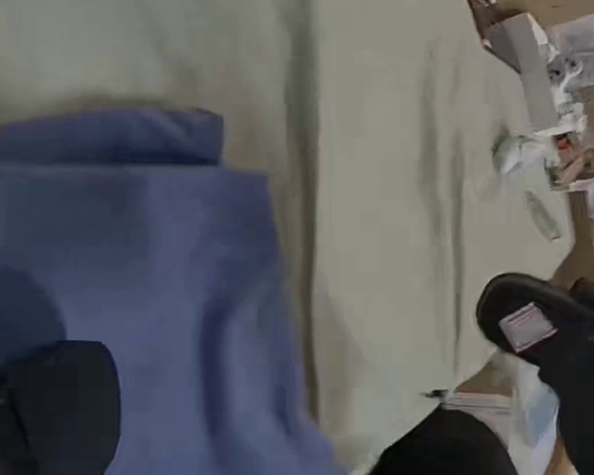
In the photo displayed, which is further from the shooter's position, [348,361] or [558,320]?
[348,361]

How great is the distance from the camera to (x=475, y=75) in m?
0.541

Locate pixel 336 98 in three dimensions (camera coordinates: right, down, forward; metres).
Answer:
(0.028, -0.100, 0.291)

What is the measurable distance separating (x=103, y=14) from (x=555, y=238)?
0.840 metres

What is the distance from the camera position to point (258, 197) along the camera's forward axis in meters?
0.210

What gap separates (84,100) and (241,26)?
0.113 meters

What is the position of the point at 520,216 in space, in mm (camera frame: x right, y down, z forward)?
(342, -23, 590)

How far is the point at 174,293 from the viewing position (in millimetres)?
176

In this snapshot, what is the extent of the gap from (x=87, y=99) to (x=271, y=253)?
114 millimetres

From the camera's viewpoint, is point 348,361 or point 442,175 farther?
point 442,175

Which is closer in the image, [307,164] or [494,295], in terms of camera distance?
[494,295]

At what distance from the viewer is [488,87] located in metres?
0.576

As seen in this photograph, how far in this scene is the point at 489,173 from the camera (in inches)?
20.26

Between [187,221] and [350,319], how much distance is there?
0.139 meters

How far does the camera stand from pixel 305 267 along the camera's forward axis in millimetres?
252

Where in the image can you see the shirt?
[13, 274]

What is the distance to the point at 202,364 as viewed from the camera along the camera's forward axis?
0.611 feet

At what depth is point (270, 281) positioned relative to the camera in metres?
0.213
